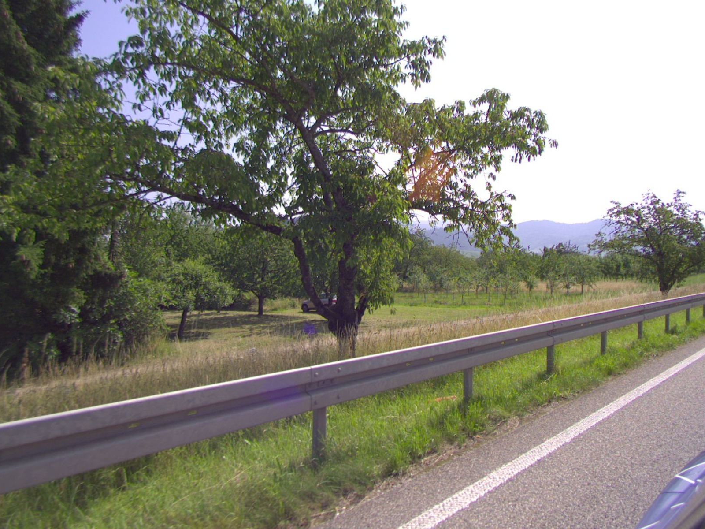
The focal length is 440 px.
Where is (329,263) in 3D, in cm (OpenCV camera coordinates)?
(-42, -1, 776)

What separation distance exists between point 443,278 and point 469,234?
49.3 m

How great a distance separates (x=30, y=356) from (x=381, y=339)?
12.1m

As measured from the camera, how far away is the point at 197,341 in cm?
1939

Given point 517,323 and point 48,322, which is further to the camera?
point 48,322

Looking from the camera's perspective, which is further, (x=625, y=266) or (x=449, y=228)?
(x=625, y=266)

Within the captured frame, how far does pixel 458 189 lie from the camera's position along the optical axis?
11591 mm

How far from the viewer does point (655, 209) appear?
90.7ft

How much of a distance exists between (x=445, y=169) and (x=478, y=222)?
5.69ft

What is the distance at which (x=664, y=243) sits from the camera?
1020 inches

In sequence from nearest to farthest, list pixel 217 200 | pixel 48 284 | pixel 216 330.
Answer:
1. pixel 217 200
2. pixel 48 284
3. pixel 216 330

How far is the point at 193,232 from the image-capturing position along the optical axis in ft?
33.2

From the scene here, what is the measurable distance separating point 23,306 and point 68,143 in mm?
10242

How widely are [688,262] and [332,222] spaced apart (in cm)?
2807

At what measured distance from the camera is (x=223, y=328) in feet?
78.2

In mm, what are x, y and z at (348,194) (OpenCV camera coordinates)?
(-68, -1160, 7506)

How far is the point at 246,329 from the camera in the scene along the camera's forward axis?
23216 millimetres

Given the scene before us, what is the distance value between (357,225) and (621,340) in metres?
6.04

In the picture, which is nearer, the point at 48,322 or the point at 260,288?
the point at 48,322

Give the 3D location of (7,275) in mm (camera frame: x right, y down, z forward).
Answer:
(-10517, 322, 12980)

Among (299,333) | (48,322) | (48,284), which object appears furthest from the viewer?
(299,333)

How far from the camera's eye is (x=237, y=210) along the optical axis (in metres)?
7.34

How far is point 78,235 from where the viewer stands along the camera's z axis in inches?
538
